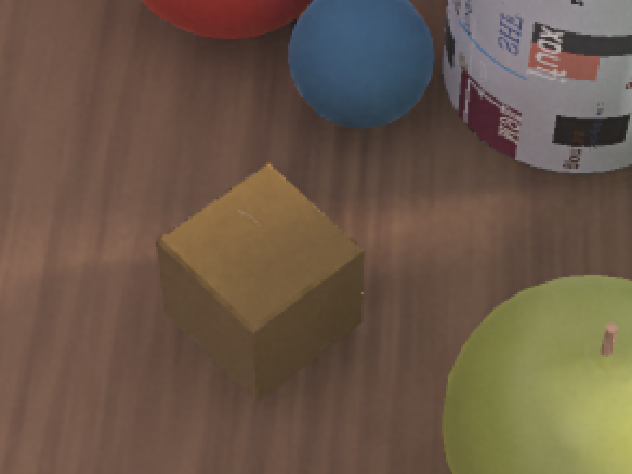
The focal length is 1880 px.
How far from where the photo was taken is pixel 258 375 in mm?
472

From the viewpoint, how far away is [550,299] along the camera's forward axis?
43.0 cm

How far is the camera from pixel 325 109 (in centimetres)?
51.4

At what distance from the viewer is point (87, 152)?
52.9 cm

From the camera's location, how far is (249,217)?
47.2 cm

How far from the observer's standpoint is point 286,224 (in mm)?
471

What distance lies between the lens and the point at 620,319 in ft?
1.386

